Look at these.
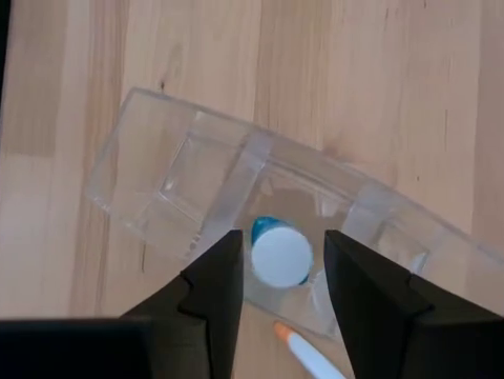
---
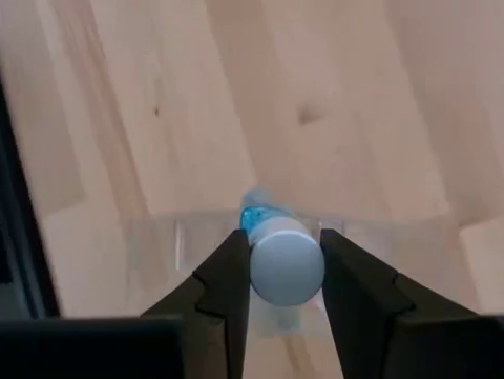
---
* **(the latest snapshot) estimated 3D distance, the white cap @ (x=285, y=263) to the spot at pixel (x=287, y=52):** 23 cm
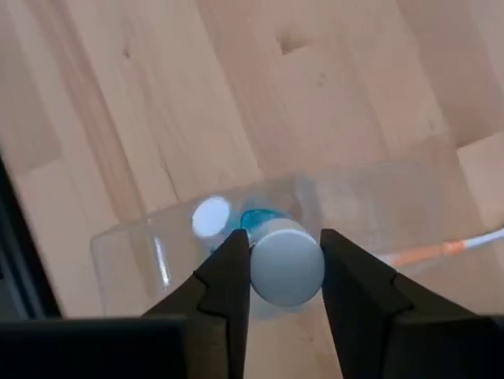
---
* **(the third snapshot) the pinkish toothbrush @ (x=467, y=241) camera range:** 25 cm
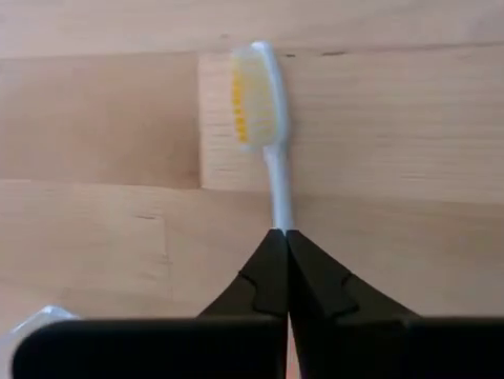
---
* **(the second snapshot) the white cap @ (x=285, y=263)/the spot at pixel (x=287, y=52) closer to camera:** the white cap @ (x=285, y=263)
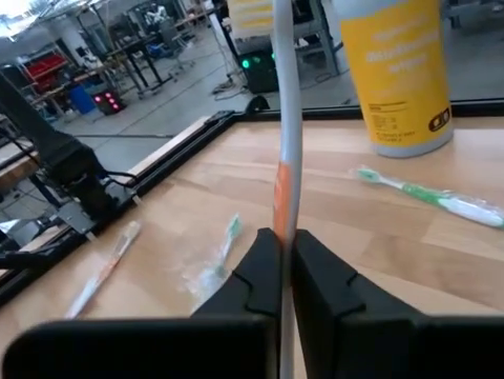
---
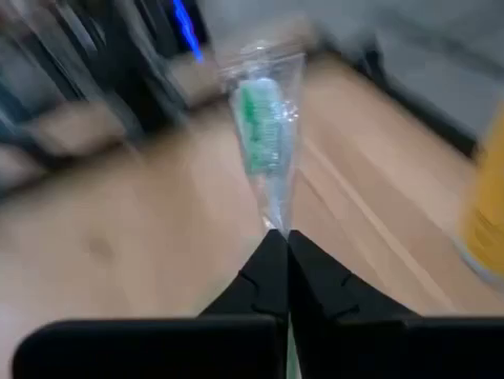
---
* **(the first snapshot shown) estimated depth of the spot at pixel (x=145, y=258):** 23 cm
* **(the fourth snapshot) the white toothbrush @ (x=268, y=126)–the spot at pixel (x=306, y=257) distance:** 5 cm
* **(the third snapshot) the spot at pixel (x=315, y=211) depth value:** 26 cm
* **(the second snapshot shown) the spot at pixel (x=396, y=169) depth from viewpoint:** 27 cm
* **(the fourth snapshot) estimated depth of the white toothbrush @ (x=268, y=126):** 11 cm
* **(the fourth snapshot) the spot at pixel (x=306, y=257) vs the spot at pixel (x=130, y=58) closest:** the spot at pixel (x=306, y=257)
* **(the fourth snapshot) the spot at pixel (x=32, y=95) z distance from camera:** 13 cm
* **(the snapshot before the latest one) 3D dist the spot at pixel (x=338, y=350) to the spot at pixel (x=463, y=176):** 39 cm
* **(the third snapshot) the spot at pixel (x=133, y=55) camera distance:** 26 cm
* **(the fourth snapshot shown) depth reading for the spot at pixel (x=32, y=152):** 13 cm
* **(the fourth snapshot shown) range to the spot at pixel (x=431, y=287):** 11 cm
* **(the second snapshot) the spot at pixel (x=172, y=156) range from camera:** 28 cm
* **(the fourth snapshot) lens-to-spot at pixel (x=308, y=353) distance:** 8 cm
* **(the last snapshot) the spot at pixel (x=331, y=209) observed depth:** 43 cm
